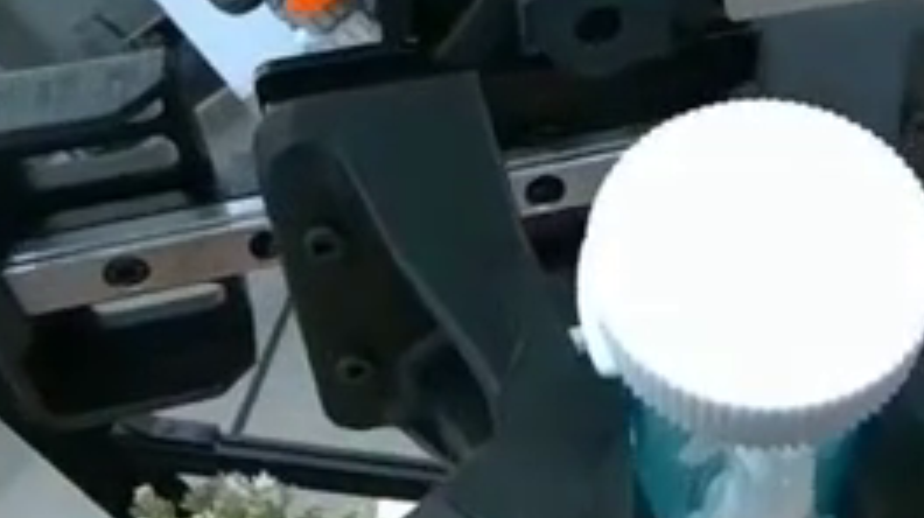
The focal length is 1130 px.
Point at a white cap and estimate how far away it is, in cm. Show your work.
Location: (757, 267)
Edge pixels: (596, 199), (922, 344)
Size in the image = sqrt((922 - 596)^2 + (344 - 199)^2) = 357 px
True size ≈ 2.5 cm
Distance from the camera = focal length * true size / size in the image = 1130 * 2.5 / 357 = 7.9 cm
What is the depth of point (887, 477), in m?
0.093
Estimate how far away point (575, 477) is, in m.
0.077
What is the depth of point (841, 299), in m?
0.080
